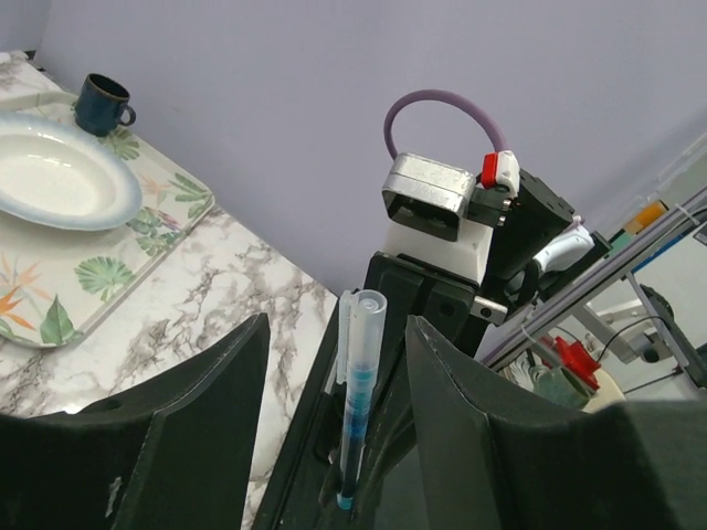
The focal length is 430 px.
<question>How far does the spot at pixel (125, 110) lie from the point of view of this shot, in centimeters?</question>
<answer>70.6 cm or so.</answer>
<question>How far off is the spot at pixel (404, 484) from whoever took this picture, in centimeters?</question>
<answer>I'd say 62.2 cm.</answer>
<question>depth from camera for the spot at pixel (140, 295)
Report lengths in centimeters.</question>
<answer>It's roughly 55.5 cm from the lens.</answer>
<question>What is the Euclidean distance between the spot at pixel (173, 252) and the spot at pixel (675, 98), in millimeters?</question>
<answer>Approximately 822 mm.</answer>
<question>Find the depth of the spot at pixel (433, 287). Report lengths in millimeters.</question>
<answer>Around 225 mm.</answer>
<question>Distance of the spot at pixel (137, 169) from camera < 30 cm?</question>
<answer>no</answer>
